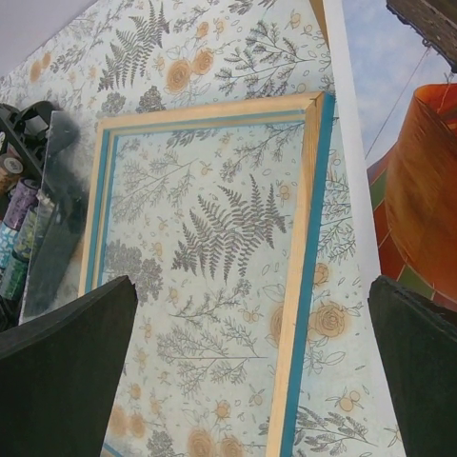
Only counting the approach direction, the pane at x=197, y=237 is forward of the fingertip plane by 19.8 cm.
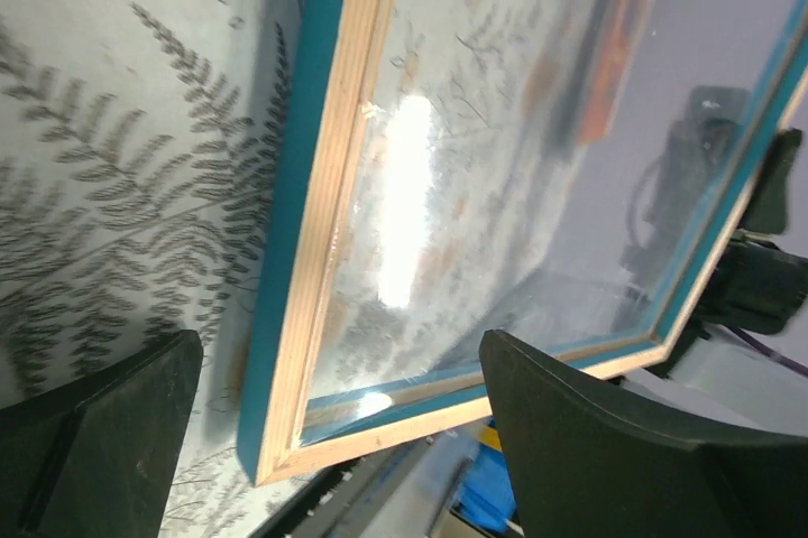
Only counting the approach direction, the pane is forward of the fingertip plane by 19.3 cm.
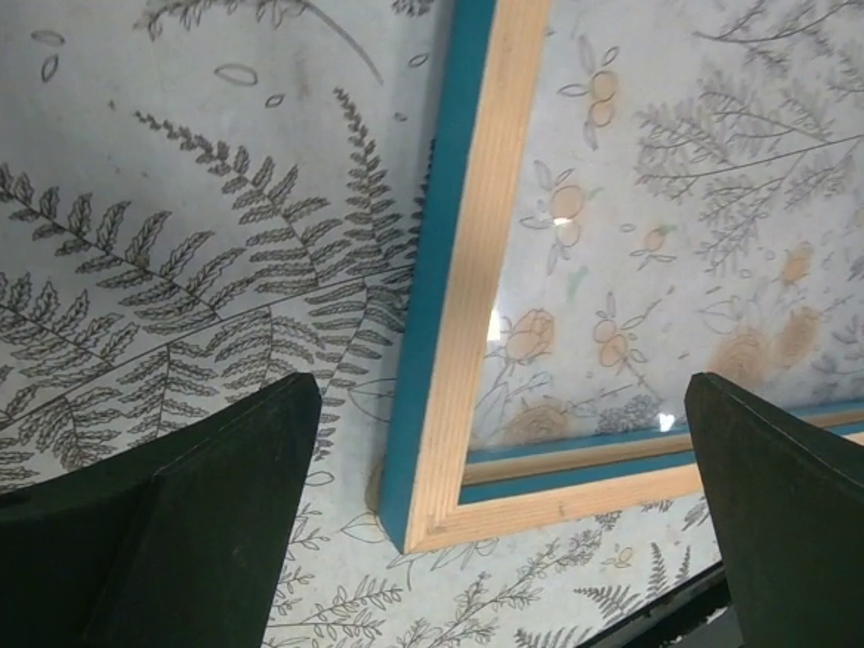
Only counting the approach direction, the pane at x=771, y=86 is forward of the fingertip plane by 12.9 cm.
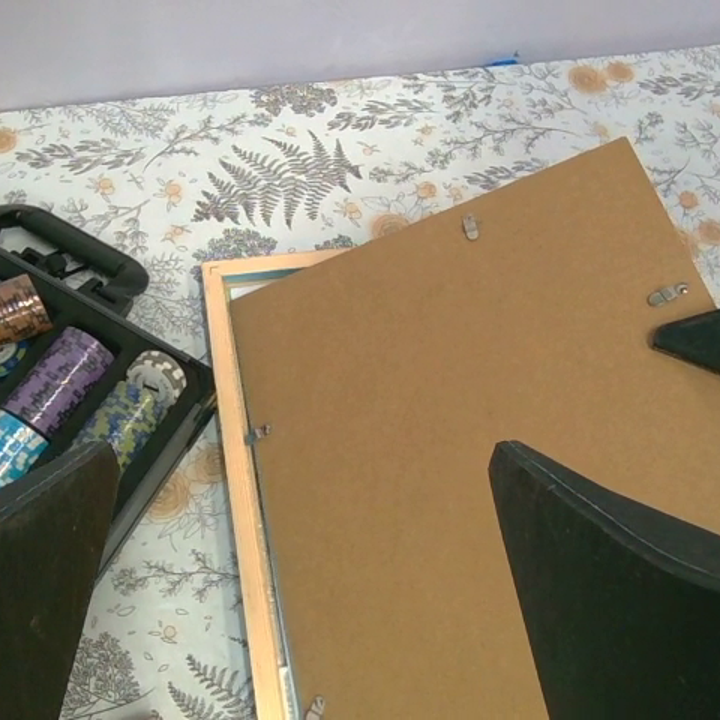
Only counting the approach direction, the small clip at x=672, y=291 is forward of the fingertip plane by 19.3 cm.
